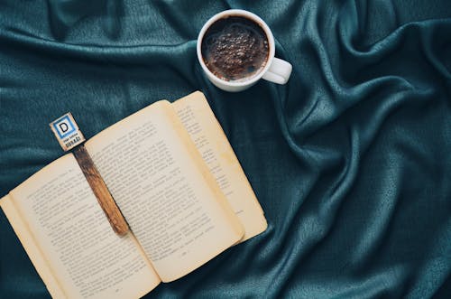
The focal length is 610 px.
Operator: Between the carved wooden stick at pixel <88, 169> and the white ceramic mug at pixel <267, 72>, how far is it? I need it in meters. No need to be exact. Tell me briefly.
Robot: Roughly 0.23 m.
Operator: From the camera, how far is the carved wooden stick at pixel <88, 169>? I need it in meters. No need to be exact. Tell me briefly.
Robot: Around 0.70 m.
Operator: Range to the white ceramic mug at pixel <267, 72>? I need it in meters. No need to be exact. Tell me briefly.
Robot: Close to 0.67 m.
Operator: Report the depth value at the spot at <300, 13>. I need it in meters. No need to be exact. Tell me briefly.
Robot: It's roughly 0.75 m from the lens.
